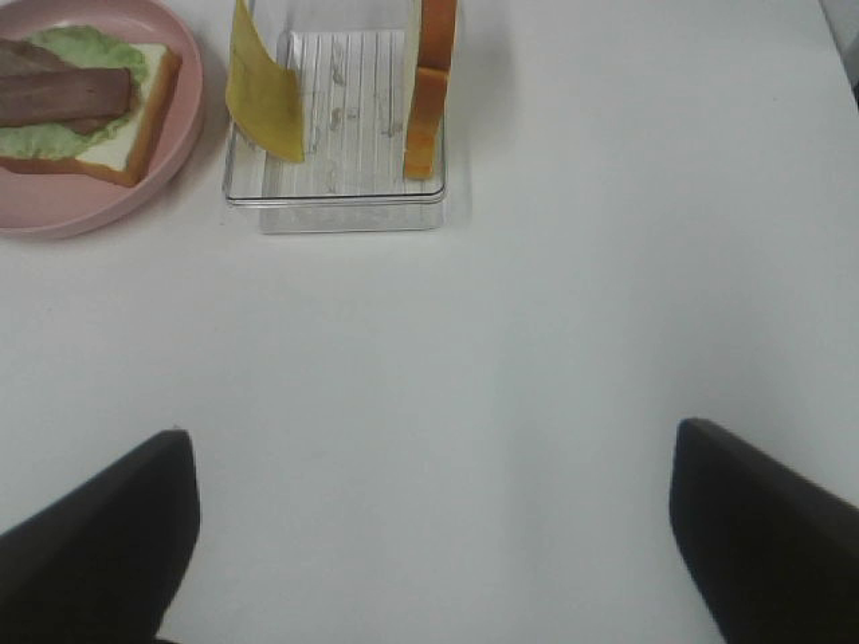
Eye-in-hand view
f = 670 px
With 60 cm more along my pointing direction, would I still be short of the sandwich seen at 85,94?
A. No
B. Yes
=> A
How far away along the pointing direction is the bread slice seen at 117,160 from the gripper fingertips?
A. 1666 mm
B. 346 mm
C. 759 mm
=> B
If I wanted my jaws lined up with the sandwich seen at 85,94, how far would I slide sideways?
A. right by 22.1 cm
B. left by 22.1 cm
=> B
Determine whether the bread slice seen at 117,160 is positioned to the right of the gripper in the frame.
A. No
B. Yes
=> A
